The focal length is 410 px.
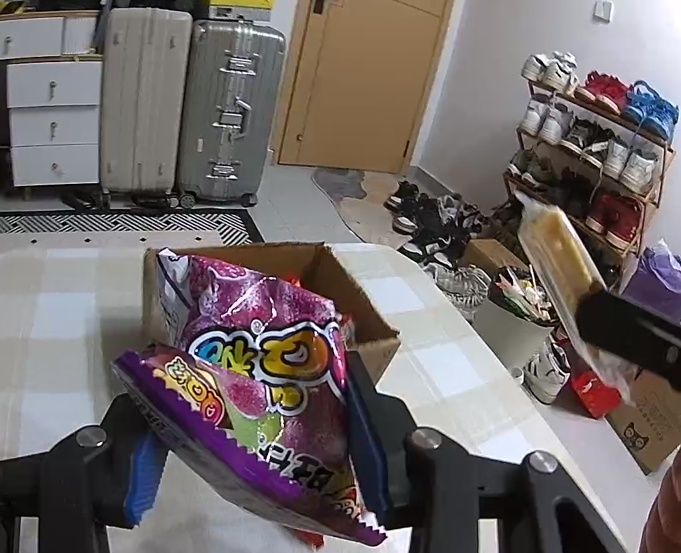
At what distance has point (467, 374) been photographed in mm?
523

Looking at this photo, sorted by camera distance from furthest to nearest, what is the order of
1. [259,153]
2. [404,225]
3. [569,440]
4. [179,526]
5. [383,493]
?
[404,225], [259,153], [569,440], [179,526], [383,493]

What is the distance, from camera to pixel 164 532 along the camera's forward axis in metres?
0.257

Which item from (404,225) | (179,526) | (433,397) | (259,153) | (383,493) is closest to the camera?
(383,493)

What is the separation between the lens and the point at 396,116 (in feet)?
7.771

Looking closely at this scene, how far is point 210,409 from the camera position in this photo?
0.289 ft

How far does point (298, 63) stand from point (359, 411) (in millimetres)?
2116

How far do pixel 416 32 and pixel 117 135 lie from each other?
1.780 m

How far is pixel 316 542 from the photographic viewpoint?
0.292 m

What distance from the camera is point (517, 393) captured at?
1.691ft

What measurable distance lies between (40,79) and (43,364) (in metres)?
1.207

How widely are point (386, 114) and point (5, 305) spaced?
7.597 ft

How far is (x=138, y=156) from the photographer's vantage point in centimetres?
133.2

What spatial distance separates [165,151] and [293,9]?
3.316 ft

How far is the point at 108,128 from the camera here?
121.2 cm

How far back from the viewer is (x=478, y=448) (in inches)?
16.65

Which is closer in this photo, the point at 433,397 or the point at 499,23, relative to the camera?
the point at 433,397

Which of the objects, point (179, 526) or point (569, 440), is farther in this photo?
point (569, 440)

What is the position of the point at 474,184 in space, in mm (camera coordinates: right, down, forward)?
(773, -502, 2201)

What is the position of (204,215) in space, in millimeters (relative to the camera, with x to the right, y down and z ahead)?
(-519, -236, 1495)

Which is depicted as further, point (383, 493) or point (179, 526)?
point (179, 526)

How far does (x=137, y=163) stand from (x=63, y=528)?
1549mm

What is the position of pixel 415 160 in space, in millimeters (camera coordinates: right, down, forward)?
(510, -750, 2595)
